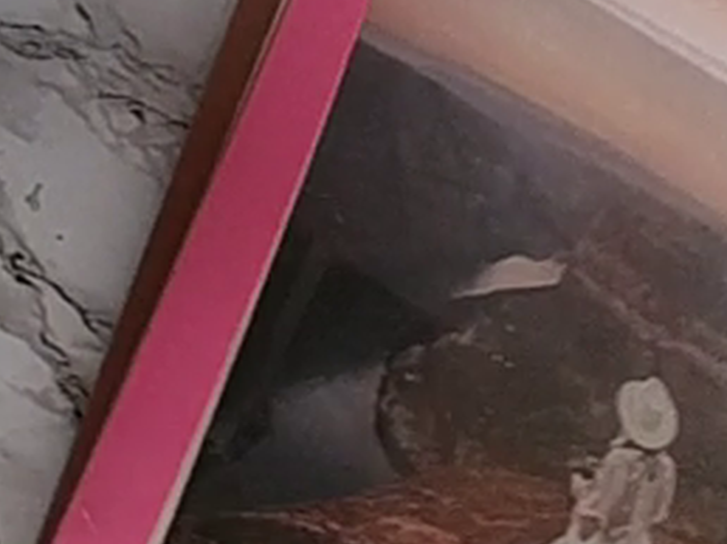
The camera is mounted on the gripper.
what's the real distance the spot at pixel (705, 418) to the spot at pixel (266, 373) roughly 156 mm
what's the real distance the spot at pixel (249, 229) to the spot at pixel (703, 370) roughly 168 mm
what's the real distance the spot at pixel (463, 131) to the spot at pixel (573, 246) roughly 53 mm
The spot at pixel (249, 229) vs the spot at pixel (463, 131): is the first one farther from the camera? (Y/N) N
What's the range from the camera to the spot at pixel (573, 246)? roughly 309 mm
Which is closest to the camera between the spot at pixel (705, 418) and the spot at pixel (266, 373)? the spot at pixel (266, 373)
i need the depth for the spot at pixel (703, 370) roughly 317 mm
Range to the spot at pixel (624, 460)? roughly 299 mm
